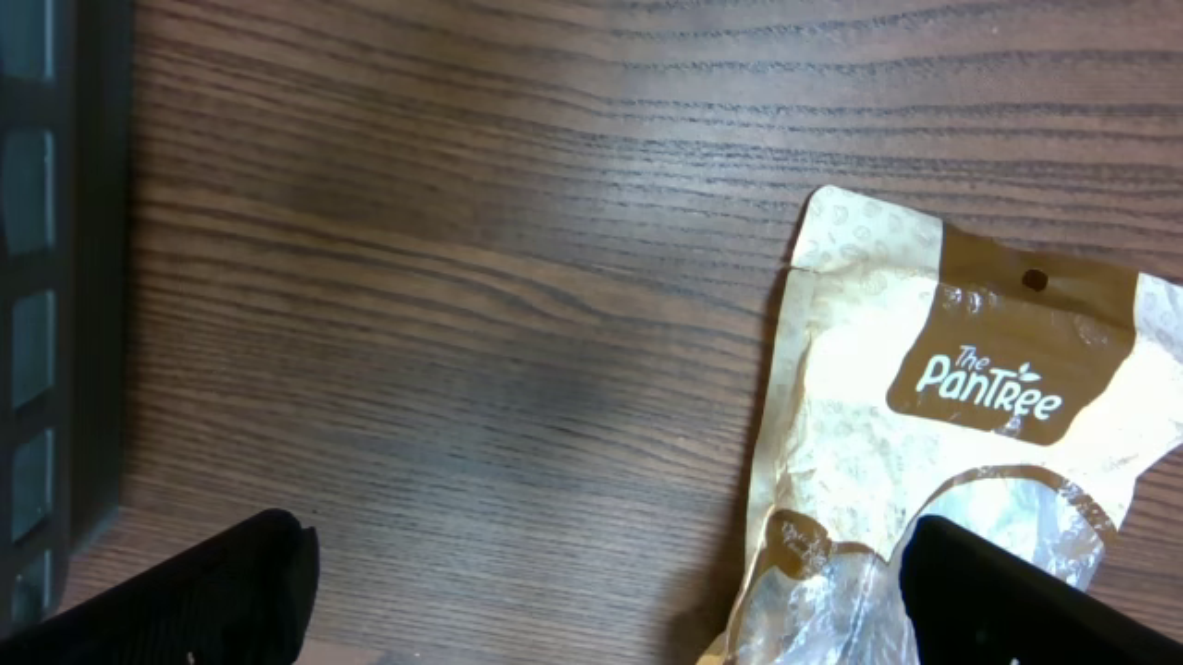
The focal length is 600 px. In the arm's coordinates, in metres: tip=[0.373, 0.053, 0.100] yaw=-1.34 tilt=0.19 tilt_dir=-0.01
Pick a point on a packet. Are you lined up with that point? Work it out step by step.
Packet: at (975, 403)
Spot straight below the gripper: (575, 350)
Gap right in the image ≈ 0.131 m
Gap up in the image ≈ -0.015 m
Image right, in the arm's axes = (cos(yaw), sin(yaw)) = (cos(-1.34), sin(-1.34)) = (0.229, -0.973)
Image up, in the arm's axes = (-sin(yaw), cos(yaw)) = (0.973, 0.229)
Move = gap right × image right + gap up × image up = 0.131 × (0.229, -0.973) + (-0.015) × (0.973, 0.229) = (0.015, -0.131) m
Goal = tip + move = (0.373, 0.053) + (0.015, -0.131) = (0.388, -0.078) m
Distance to move = √(0.015² + (-0.131)²) = 0.132 m
Lined up (within 0.02 m)? 0.132 ≥ 0.02, so no
